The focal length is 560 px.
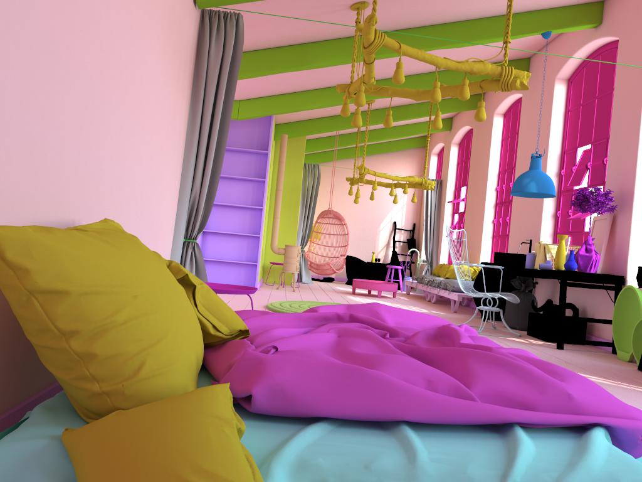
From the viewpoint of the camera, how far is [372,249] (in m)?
14.9

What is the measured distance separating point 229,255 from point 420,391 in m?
7.92

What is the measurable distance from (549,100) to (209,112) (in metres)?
5.42

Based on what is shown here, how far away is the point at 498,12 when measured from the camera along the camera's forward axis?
21.6 ft

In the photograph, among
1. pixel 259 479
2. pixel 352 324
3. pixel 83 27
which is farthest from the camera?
pixel 352 324

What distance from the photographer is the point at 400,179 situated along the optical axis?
1019cm

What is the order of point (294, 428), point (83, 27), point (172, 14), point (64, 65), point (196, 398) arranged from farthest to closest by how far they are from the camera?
point (172, 14) → point (83, 27) → point (64, 65) → point (294, 428) → point (196, 398)

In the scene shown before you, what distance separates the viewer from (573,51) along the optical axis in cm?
740

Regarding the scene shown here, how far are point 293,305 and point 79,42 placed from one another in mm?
5050

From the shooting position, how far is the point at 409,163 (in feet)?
49.2

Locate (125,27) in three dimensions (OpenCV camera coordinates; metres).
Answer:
(-1.00, -1.12, 2.84)

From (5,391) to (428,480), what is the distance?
145cm

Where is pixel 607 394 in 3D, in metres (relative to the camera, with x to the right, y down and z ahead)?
(1.08, 0.55, 2.09)

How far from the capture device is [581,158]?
7449 mm

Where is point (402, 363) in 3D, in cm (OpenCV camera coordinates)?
(29, 41, 195)

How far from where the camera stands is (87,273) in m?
1.57

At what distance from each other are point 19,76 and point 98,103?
74 centimetres

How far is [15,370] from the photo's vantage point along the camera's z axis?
198 cm

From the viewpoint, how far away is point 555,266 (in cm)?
605

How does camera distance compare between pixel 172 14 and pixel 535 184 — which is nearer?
pixel 172 14

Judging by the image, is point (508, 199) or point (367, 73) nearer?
point (367, 73)

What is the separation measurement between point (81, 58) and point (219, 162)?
97.8 inches

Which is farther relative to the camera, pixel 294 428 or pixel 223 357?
pixel 223 357
